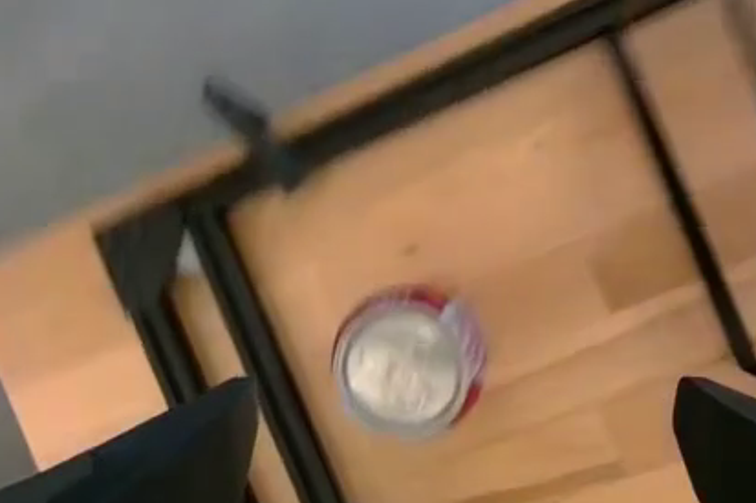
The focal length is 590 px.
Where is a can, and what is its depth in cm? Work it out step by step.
Pixel: (409, 344)
Edge pixels: (334, 347), (482, 372)
Apparent size = sqrt((482 - 334)^2 + (372 - 347)^2) = 150 px
Actual size ≈ 6.0 cm
Distance from the camera = focal length * actual size / apparent size = 590 * 6.0 / 150 = 23.6 cm
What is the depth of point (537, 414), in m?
0.348
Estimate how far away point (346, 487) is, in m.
0.368
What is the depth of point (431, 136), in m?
0.344
